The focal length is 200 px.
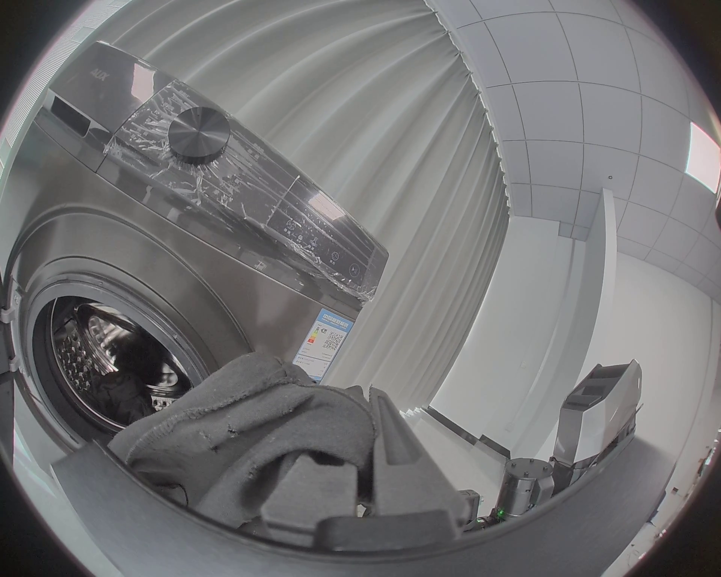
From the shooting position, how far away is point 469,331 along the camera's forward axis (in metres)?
2.148

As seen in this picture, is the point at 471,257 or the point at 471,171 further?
the point at 471,257

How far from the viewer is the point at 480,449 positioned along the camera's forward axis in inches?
60.51

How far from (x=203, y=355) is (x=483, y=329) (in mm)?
2612

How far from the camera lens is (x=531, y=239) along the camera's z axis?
2.081 metres

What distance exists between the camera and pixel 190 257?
151 mm

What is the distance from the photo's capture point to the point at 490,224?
171.6cm

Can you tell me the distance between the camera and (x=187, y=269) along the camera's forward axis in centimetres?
15.3

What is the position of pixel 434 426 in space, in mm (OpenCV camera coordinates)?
(793, 1484, 1734)

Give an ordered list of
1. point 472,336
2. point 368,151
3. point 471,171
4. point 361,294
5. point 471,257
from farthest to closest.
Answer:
point 472,336 → point 471,257 → point 471,171 → point 368,151 → point 361,294

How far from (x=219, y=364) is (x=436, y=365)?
6.331ft

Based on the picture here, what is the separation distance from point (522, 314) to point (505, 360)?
23.43 inches

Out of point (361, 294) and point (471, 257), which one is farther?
point (471, 257)

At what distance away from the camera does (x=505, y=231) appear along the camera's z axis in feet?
7.447

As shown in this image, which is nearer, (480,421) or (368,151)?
(368,151)

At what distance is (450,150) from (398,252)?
0.778 m

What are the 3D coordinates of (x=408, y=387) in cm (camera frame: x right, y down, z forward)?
(41.0, 84.3, 150.7)

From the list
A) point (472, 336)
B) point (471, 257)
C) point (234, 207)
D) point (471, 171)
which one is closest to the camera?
point (234, 207)

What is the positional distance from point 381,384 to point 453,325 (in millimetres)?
915

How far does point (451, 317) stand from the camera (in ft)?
5.245

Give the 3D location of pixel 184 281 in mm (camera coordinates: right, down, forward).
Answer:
(-176, -7, 155)

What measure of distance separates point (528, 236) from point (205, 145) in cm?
322.4

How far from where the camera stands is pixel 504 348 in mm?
1917
